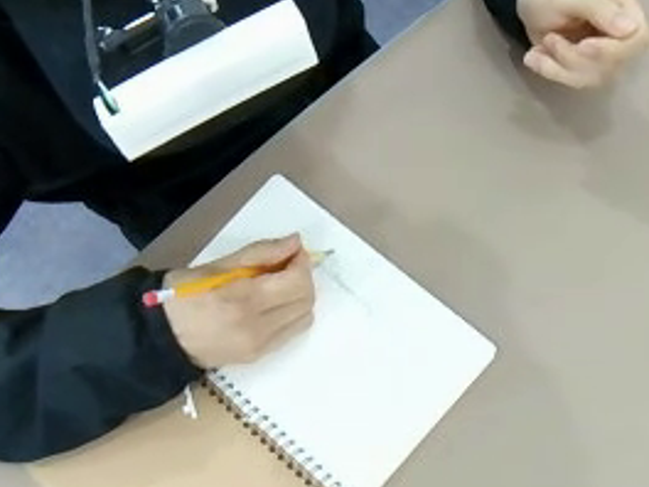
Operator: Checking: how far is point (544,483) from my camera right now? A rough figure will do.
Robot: 53 centimetres
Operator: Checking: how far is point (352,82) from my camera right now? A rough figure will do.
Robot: 67 centimetres
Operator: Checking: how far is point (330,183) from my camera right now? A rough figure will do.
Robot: 64 centimetres
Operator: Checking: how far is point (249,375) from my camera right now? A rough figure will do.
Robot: 60 centimetres
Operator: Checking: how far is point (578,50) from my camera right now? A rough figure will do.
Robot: 55 centimetres
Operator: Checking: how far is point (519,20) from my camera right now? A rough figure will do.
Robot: 61 centimetres
